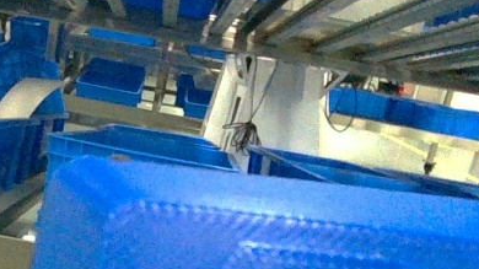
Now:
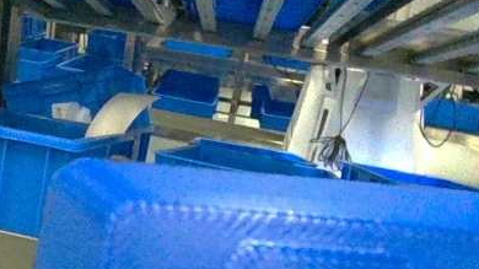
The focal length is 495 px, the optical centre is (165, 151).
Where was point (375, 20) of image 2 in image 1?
[272, 9]
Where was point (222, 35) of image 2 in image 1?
[133, 21]
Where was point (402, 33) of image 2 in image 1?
[296, 23]
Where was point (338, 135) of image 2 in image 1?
[249, 121]
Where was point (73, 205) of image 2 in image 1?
on the gripper
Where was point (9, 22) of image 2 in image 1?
out of view
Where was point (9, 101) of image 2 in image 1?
out of view
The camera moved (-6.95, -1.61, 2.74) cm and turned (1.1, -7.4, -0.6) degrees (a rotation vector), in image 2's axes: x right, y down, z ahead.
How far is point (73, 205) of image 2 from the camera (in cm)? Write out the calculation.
Same point in image 1: it moves with the camera, so can't triangulate
Depth ≈ 8.0 cm
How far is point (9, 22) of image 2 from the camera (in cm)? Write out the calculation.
Same point in image 1: out of view, so can't triangulate
Depth ≈ 145.7 cm
